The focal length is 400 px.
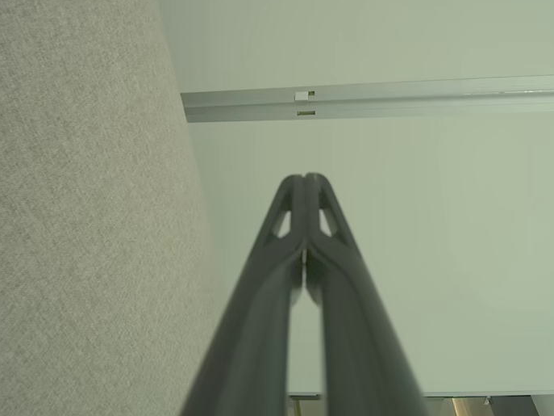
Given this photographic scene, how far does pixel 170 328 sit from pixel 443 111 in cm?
57.4

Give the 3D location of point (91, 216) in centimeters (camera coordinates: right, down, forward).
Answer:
(-11.3, 0.4, 24.6)

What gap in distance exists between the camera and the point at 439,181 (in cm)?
77.0

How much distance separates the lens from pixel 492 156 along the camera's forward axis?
28.42 inches

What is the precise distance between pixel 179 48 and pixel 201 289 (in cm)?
43.8

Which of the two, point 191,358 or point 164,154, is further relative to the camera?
point 191,358

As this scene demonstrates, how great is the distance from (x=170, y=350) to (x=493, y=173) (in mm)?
670

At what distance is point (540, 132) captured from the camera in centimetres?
67.8

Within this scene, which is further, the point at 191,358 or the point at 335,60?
the point at 335,60

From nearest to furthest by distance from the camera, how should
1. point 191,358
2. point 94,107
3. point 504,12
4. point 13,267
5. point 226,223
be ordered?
1. point 13,267
2. point 94,107
3. point 191,358
4. point 504,12
5. point 226,223

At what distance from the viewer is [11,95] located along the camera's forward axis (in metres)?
0.18

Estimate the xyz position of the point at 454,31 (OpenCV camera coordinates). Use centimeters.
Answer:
(28.8, -28.4, 59.0)

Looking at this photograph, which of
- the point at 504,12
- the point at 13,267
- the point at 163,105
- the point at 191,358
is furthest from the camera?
the point at 504,12

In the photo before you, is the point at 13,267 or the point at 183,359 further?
the point at 183,359

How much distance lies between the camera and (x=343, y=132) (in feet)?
2.42

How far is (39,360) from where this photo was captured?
20.9 cm

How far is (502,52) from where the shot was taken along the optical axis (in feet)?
1.96

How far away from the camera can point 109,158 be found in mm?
262

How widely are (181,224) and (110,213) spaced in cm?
12.8

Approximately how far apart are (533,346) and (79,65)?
1202 mm

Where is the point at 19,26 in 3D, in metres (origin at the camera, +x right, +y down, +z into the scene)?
(-0.124, -0.088, 0.183)

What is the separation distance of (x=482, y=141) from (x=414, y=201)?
0.18 meters

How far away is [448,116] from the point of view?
0.69 meters
